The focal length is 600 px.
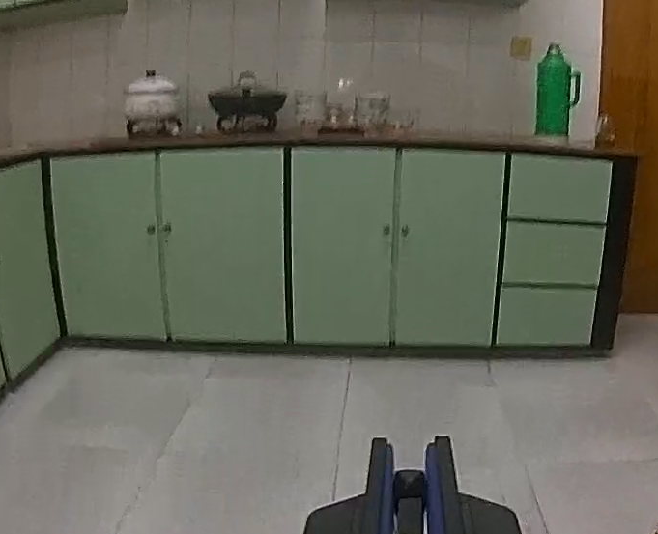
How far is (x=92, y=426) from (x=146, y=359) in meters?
0.48

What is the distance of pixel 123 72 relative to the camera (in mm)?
2452

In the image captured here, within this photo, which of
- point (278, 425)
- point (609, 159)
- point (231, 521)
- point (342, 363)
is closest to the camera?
point (231, 521)

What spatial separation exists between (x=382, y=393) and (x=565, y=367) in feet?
2.28

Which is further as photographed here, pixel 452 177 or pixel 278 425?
pixel 452 177

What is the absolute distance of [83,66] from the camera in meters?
2.46

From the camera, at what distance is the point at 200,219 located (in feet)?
6.71

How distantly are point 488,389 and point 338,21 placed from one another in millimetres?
1579

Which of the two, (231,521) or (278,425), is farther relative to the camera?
(278,425)

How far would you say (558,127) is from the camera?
6.236ft

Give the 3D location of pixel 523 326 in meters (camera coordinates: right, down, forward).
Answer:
(0.695, 0.213, 2.040)

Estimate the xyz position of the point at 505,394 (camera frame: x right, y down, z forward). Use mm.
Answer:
(570, 414, 1831)

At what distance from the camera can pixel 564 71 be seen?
1836mm

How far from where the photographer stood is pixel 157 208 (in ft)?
6.71

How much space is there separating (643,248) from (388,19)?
1.54 metres

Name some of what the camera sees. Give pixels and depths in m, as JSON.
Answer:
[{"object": "green flask", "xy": [552, 89], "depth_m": 1.866}]

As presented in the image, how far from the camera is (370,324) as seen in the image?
2095 mm

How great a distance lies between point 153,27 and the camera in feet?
7.84
